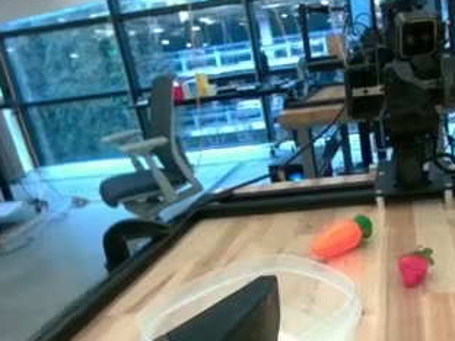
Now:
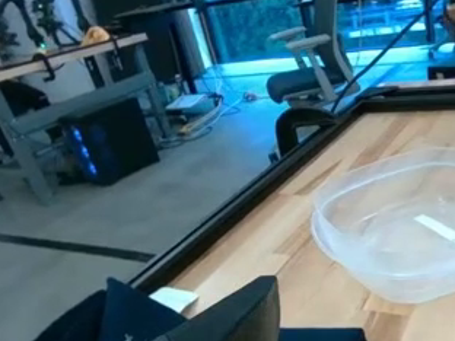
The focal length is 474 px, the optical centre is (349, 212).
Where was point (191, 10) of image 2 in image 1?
[7, 112]
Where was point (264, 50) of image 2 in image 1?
[97, 150]
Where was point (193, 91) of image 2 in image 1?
[8, 197]
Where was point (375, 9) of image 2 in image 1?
[216, 109]
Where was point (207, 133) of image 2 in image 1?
[26, 244]
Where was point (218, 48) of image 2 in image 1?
[40, 150]
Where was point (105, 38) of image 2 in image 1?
out of view
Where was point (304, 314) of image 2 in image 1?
out of view
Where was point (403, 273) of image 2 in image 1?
out of view
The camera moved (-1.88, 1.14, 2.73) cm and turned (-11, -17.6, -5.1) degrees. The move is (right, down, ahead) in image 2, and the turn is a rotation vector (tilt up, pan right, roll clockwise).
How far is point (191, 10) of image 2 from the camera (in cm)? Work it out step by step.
In image 1: (7, 112)
Lens distortion: small
Corrected for the turn = (7, 112) rotated by (11, 17.6, 5.1) degrees = (192, 13)
Disparity in y = 13 - 10 = 3 px, too small to triangulate
Depth by eye ≈ 448.6 cm
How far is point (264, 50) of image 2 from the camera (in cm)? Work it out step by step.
In image 1: (97, 150)
Lens distortion: small
Corrected for the turn = (97, 150) rotated by (11, 17.6, 5.1) degrees = (265, 50)
Disparity in x = 265 - 264 = 1 px, too small to triangulate
Depth by eye ≈ 483.4 cm
